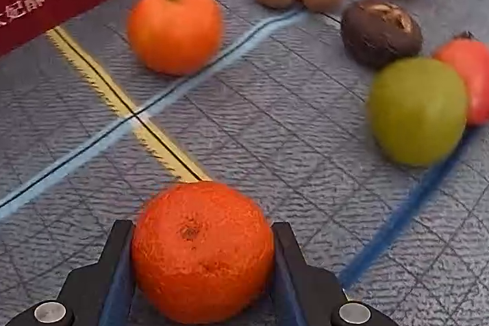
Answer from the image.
- What's the minimum gripper opening that fits around the orange fruit seen at (203, 244)?
- 36 mm
- Work out how far the orange fruit seen at (203, 244) is from the camera's viewpoint.
- 99 mm
- Please report the distance between the lens and the green fruit seen at (416, 105).
- 124 mm
